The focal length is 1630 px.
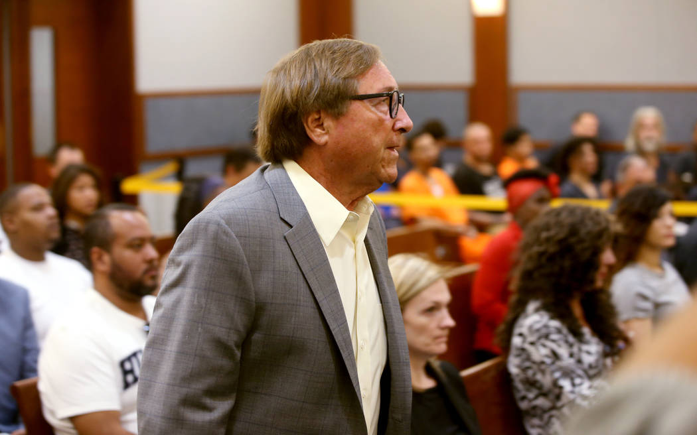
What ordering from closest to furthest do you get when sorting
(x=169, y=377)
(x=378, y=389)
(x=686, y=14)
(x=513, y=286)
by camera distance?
(x=169, y=377) → (x=378, y=389) → (x=513, y=286) → (x=686, y=14)

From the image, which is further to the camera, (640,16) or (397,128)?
(640,16)

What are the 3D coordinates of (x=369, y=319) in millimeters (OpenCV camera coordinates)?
(39, 192, 3051)

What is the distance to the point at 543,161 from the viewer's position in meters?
17.7

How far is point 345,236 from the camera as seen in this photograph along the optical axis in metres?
3.06

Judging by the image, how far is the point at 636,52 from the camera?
17.1 m

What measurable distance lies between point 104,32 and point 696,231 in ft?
31.1

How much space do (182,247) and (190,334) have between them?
0.16 meters

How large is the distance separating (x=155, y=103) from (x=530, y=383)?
39.3ft

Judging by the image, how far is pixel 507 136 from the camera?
14961mm

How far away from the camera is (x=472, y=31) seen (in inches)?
729

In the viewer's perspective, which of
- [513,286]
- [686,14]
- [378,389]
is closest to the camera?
[378,389]

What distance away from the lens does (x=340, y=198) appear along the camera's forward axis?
3.00m

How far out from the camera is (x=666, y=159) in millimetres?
14266

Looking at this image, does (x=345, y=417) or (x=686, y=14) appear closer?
(x=345, y=417)

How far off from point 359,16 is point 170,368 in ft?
57.0

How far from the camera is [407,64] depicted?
1941cm

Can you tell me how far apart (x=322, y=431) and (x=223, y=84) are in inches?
624

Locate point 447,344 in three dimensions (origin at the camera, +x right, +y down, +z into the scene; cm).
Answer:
(43, 56, 714)

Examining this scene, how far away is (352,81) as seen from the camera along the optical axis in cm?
290

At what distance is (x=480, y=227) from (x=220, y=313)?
31.7 ft

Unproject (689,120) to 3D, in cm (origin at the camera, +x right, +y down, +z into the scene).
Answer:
(350, -100, 1677)

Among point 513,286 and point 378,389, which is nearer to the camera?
point 378,389
